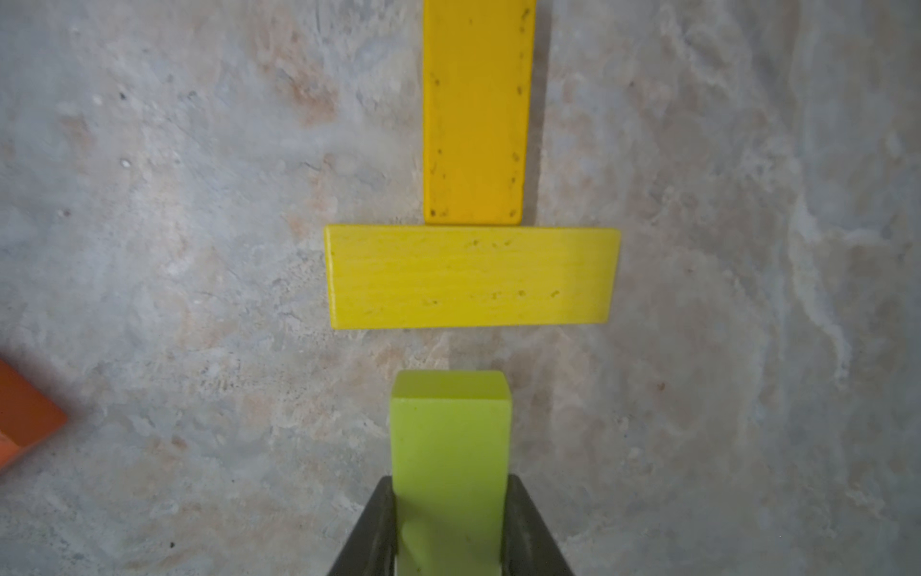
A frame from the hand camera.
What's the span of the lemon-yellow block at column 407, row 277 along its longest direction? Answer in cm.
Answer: 9.2 centimetres.
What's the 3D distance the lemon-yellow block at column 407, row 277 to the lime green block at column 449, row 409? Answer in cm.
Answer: They're about 4.0 centimetres apart.
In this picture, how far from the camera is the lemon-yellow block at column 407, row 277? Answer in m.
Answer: 0.099 metres or so.
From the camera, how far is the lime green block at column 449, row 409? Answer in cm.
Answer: 7.7 centimetres from the camera.
